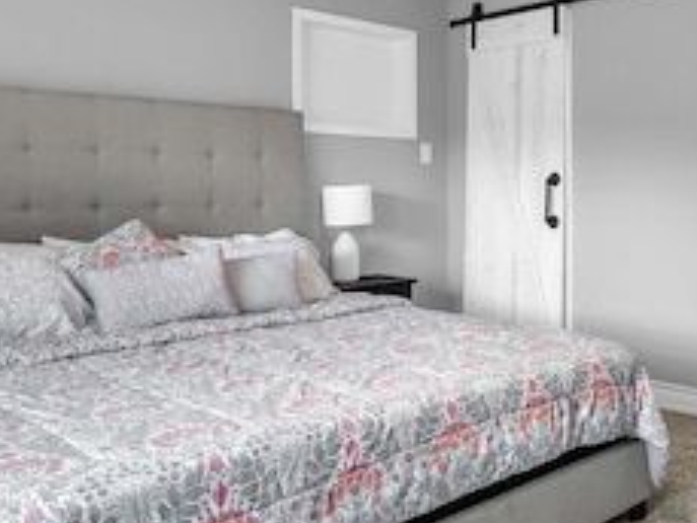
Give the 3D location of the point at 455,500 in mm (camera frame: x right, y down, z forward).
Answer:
(304, 633, 2203)

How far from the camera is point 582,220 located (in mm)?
4450

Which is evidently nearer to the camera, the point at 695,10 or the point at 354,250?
the point at 695,10

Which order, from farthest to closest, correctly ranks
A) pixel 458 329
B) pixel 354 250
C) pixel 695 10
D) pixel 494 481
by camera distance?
pixel 354 250
pixel 695 10
pixel 458 329
pixel 494 481

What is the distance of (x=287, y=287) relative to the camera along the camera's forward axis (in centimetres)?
357

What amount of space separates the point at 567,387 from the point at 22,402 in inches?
58.5

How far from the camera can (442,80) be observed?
5.18 m

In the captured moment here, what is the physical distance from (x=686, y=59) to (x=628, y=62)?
35 centimetres

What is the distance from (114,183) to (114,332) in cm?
100

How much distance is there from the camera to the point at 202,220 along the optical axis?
409cm

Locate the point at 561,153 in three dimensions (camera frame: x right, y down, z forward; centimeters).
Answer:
(125, -63, 451)

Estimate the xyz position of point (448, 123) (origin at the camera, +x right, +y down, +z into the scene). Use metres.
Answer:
(0.69, -0.92, 5.21)

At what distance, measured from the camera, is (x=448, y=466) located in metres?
2.15

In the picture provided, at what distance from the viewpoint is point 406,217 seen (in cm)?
509

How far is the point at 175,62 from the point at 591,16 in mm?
2222

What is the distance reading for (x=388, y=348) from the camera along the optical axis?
272 cm

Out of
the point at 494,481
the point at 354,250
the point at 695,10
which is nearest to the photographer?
the point at 494,481

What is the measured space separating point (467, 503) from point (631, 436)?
0.75 meters

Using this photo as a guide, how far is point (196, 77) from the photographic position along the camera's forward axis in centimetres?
419

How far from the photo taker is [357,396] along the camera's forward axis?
2.16 metres

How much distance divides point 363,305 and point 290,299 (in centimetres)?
31

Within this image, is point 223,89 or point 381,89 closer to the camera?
point 223,89

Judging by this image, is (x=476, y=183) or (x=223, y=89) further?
(x=476, y=183)
